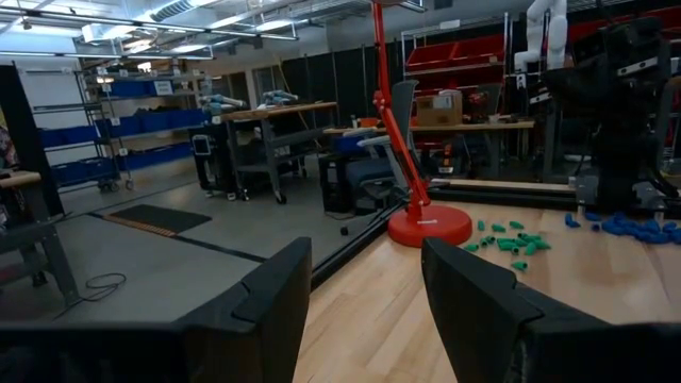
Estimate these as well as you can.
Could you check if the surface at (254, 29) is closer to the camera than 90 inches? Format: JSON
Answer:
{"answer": false}
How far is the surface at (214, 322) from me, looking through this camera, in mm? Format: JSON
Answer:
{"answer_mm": 56}
